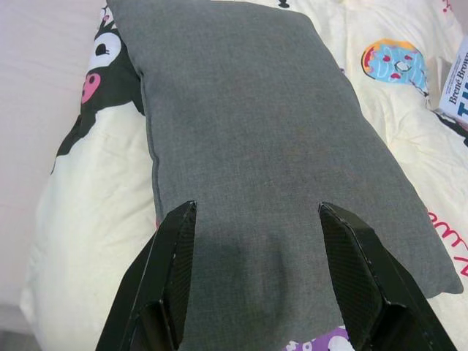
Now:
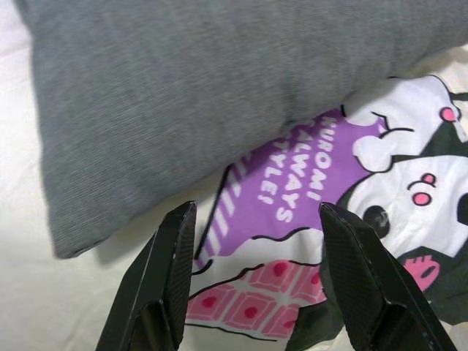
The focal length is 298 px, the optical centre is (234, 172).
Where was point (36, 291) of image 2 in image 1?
out of view
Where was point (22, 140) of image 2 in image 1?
hidden
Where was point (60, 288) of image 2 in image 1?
out of view
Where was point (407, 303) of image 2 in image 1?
on the gripper
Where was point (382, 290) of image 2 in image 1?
on the gripper
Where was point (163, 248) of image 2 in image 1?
on the gripper
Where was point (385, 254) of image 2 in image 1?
on the gripper
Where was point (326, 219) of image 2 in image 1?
on the gripper
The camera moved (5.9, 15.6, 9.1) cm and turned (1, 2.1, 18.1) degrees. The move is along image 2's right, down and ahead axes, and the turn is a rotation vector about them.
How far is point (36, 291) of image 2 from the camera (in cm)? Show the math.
In image 1: out of view, so can't triangulate
Estimated depth ~ 14.5 cm
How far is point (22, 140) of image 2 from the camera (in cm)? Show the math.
In image 1: hidden, so can't triangulate
Estimated depth ~ 15.6 cm
